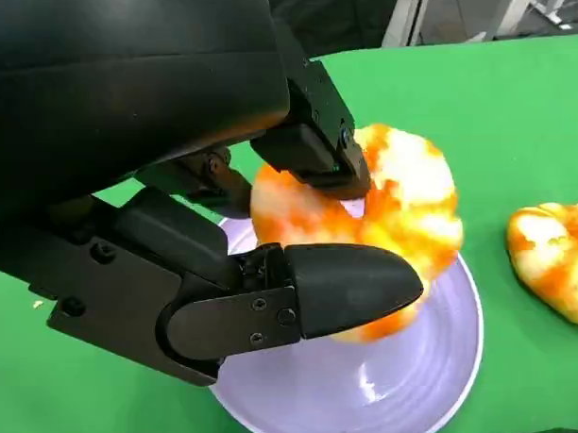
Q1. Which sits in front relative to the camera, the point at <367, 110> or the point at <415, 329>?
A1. The point at <415, 329>

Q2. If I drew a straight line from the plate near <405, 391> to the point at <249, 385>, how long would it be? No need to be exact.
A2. 0.10m

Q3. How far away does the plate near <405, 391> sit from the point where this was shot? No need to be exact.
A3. 0.23m

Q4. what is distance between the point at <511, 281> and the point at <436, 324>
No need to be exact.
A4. 0.08m

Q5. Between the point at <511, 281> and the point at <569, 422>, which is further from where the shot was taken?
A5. The point at <511, 281>

